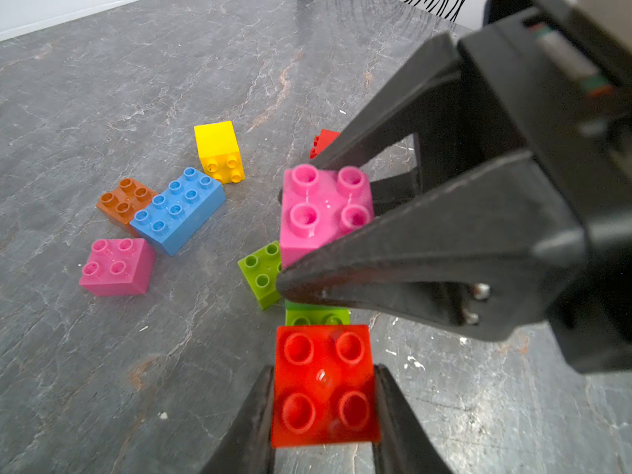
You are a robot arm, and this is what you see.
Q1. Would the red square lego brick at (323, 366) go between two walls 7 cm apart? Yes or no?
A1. yes

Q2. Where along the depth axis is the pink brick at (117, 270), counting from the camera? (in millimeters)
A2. 175 mm

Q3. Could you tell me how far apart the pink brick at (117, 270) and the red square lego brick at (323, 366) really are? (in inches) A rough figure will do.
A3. 6 in

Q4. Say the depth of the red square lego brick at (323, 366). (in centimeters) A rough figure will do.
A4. 9 cm

